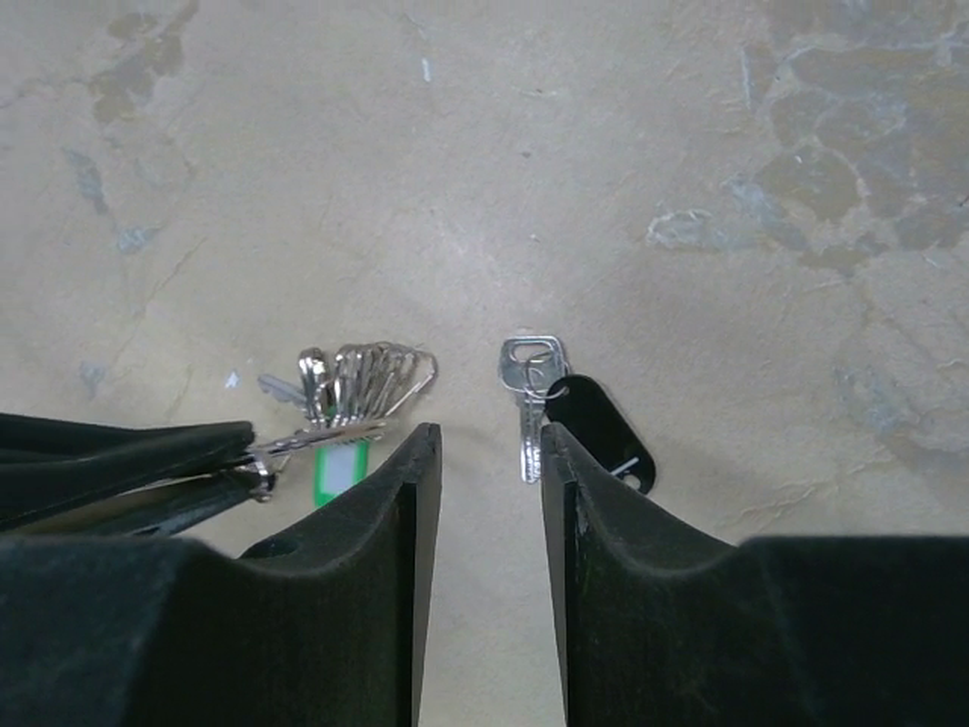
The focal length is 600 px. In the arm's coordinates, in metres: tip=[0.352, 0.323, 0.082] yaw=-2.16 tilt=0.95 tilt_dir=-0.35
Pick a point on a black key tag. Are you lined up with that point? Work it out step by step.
Black key tag: at (580, 405)
Spot straight below the gripper: (551, 418)
Error right in the image ≈ 0.011 m
Error up in the image ≈ 0.005 m
Image right, in the arm's axes = (cos(yaw), sin(yaw)) = (cos(-2.16), sin(-2.16)) = (-0.556, -0.831)
Image up, in the arm's axes = (-sin(yaw), cos(yaw)) = (0.831, -0.556)
Move = error right * image right + error up * image up = 0.011 * (-0.556, -0.831) + 0.005 * (0.831, -0.556) = (-0.002, -0.012) m
New position = tip + move = (0.352, 0.323) + (-0.002, -0.012) = (0.350, 0.311) m
Distance to move = sqrt((-0.002)^2 + (-0.012)^2) = 0.012 m
Lined up (within 0.02 m)? 0.012 < 0.02, so yes
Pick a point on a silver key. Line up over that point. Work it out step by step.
Silver key: at (533, 362)
Spot straight below the gripper: (551, 418)
Error right in the image ≈ -0.006 m
Error up in the image ≈ 0.020 m
Image right, in the arm's axes = (cos(yaw), sin(yaw)) = (cos(-2.16), sin(-2.16)) = (-0.556, -0.831)
Image up, in the arm's axes = (-sin(yaw), cos(yaw)) = (0.831, -0.556)
Move = error right * image right + error up * image up = -0.006 * (-0.556, -0.831) + 0.020 * (0.831, -0.556) = (0.020, -0.006) m
New position = tip + move = (0.352, 0.323) + (0.020, -0.006) = (0.372, 0.317) m
Distance to move = sqrt(0.020^2 + (-0.006)^2) = 0.021 m
Already lined up (within 0.02 m)? 0.021 >= 0.02, so no
